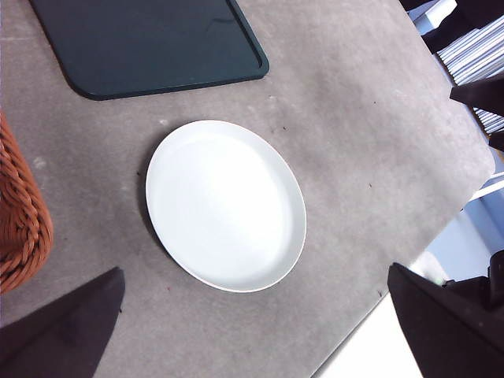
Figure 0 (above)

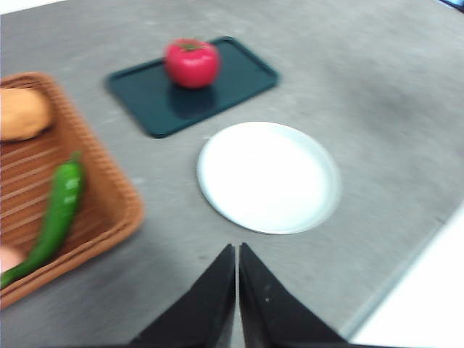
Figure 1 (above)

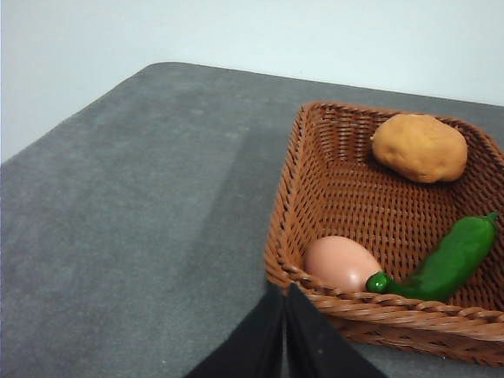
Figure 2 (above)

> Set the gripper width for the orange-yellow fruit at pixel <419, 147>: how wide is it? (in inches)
around 2.5 in
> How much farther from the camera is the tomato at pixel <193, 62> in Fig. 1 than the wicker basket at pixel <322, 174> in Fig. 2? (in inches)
4.8 in
